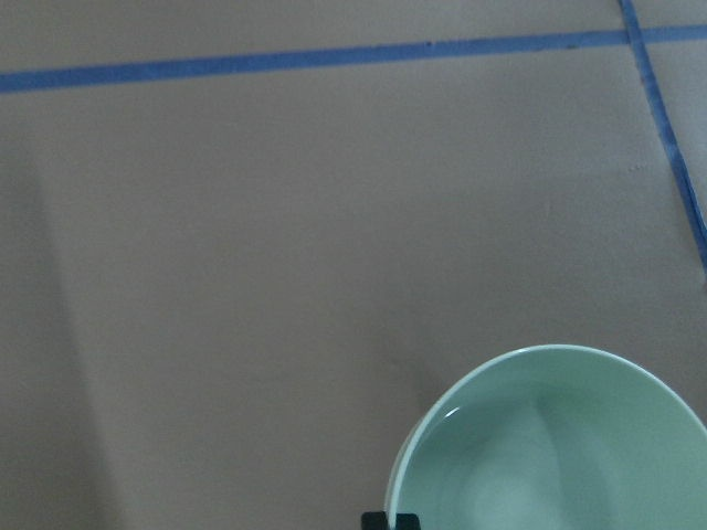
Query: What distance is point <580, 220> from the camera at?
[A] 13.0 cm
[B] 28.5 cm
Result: B
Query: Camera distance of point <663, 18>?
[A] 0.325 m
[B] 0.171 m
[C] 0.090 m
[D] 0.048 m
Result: A
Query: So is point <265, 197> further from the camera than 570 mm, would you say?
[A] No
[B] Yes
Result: A
